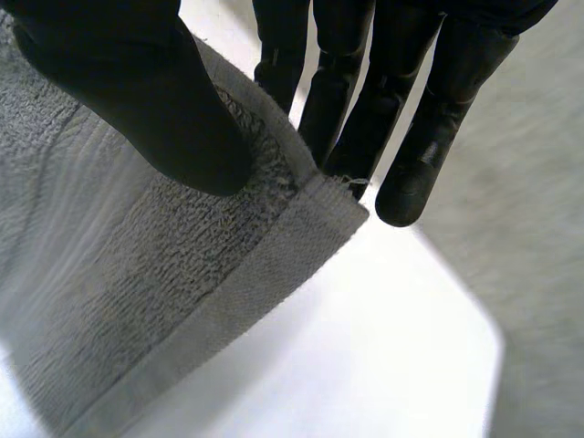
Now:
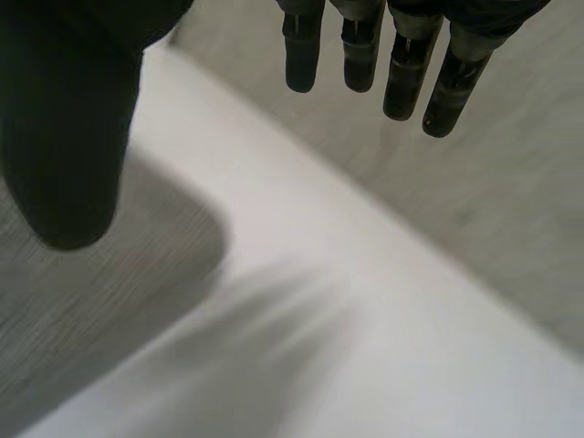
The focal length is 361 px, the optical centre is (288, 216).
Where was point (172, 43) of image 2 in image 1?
out of view
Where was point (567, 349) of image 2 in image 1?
[432, 246]
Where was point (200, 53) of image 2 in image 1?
out of view
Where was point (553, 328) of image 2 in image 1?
[427, 230]
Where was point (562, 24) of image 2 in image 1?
out of view
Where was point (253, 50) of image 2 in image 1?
out of view
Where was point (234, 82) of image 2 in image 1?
out of view
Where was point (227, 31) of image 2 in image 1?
out of view
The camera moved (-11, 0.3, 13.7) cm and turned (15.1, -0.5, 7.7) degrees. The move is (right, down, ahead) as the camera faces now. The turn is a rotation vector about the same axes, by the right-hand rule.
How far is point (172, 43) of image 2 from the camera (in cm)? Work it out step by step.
Match in image 1: out of view, so can't triangulate
Depth by eye ≈ 88.3 cm
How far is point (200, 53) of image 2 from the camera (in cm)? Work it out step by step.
Match in image 1: out of view, so can't triangulate
Depth by eye ≈ 85.3 cm
